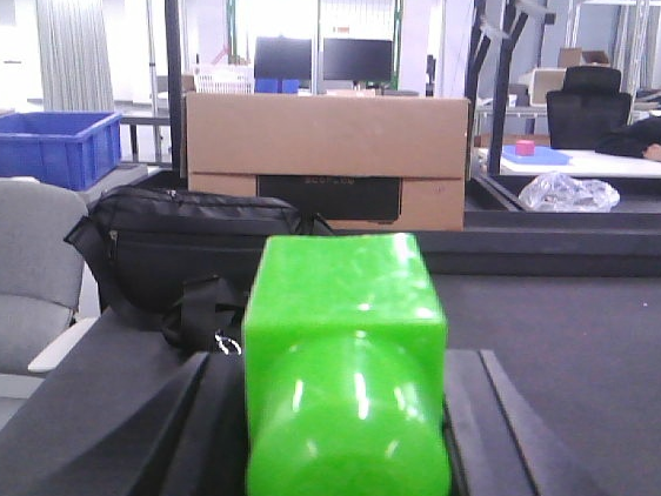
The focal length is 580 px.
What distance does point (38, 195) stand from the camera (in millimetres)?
1255

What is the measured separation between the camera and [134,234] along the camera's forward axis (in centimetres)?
75.0

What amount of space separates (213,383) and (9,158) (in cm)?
181.1

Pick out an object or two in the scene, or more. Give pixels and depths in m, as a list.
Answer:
- brown cardboard box (324, 139): 0.965 m
- deep blue plastic bin (45, 158): 1.642 m
- black fabric bag (194, 245): 0.749 m
- wide dark-grey woven conveyor belt (605, 356): 0.721 m
- bright green glossy plastic block (345, 305): 0.089 m
- grey padded chair (13, 250): 1.260 m

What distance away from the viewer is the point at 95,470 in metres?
0.073

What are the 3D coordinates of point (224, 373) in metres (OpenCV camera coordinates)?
(-0.018, 0.021, 0.098)

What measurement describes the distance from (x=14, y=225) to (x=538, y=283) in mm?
1065

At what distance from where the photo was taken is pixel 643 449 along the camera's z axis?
1.815ft

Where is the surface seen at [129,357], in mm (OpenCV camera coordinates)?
(-237, 130, 698)

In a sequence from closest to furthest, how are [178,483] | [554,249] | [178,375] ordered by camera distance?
[178,483]
[178,375]
[554,249]

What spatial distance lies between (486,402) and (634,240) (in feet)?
3.254

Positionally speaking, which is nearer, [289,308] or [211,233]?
[289,308]

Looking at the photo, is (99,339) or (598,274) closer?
(99,339)

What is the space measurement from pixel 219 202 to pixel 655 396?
1.865 feet

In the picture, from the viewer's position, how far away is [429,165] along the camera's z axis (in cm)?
99.1

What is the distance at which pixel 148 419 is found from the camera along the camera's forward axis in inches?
3.35

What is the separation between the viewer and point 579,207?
4.795 feet

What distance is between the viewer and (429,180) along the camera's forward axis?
996 millimetres
